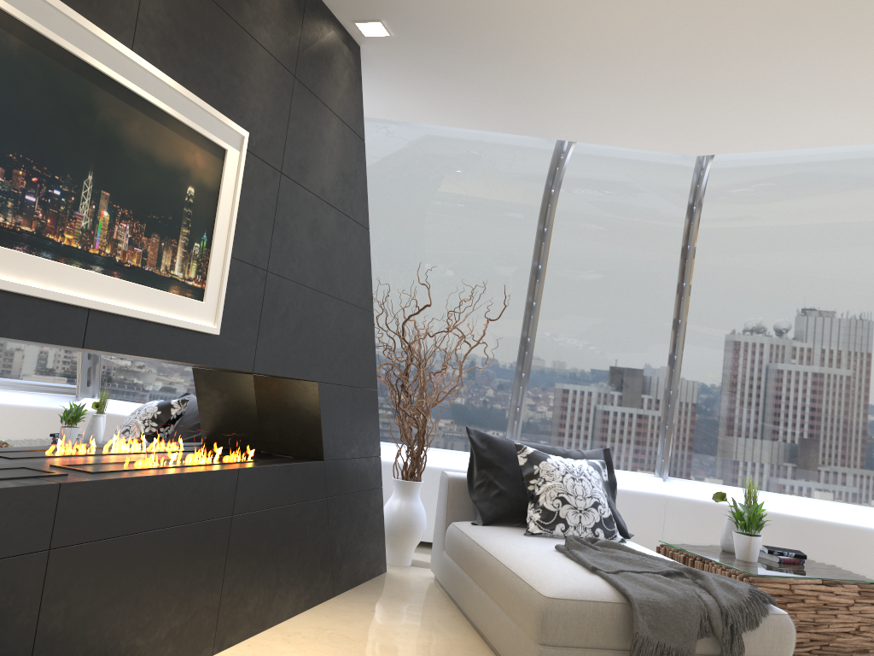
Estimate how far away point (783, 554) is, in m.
4.595
